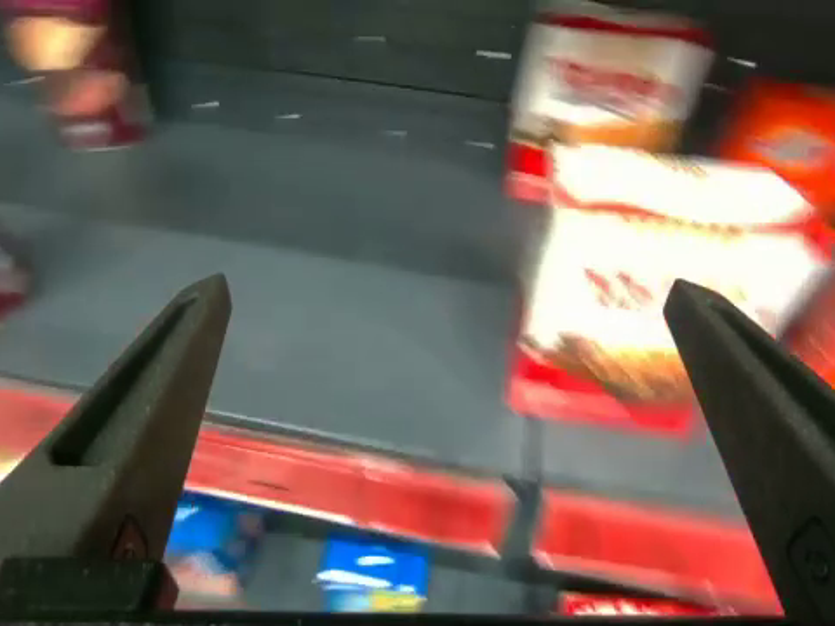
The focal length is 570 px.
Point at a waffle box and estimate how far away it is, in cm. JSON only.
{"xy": [625, 235], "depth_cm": 23.2}
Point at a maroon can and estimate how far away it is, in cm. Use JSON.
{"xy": [63, 33], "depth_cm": 42.2}
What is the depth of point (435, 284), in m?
0.374
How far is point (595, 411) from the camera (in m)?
0.301
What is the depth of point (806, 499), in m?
0.080
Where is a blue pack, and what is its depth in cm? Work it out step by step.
Pixel: (373, 576)
Edges: (319, 572), (427, 572)
Size in pixels = 427 - 319 = 108 px
True size ≈ 9.9 cm
Distance = focal length · true size / size in pixels = 570 · 9.9 / 108 = 52.2 cm
